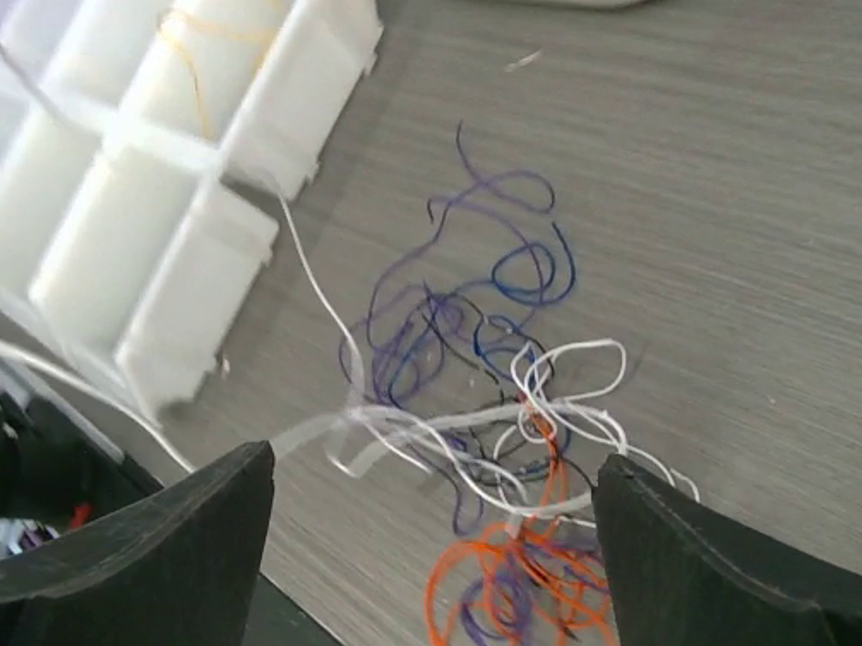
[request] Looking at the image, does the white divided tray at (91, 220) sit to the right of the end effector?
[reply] Nope.
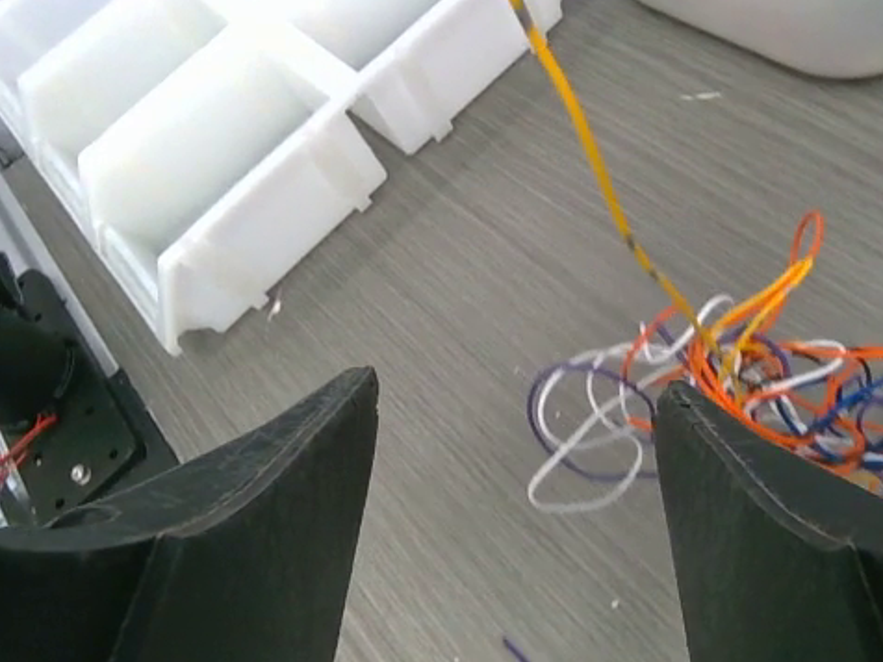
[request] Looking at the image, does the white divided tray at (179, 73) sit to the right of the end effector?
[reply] Nope.
